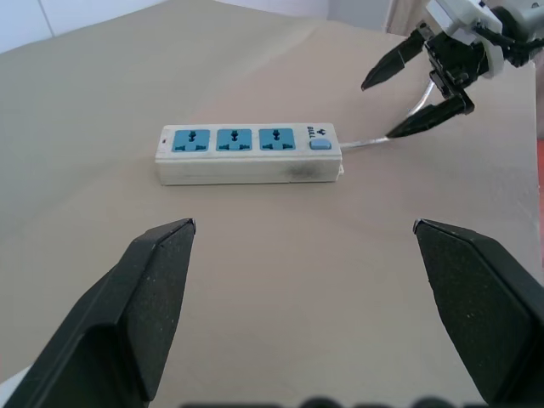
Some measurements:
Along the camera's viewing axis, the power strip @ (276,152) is 0.315 meters out.
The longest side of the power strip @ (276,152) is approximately 0.171 meters.
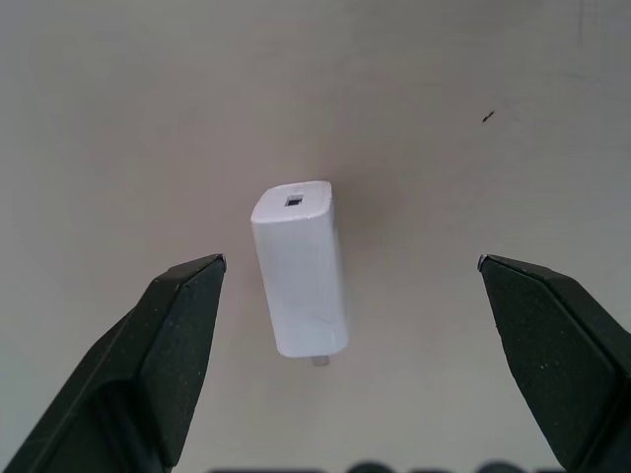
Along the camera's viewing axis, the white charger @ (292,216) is 0.103 meters out.
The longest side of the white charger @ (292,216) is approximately 0.054 meters.
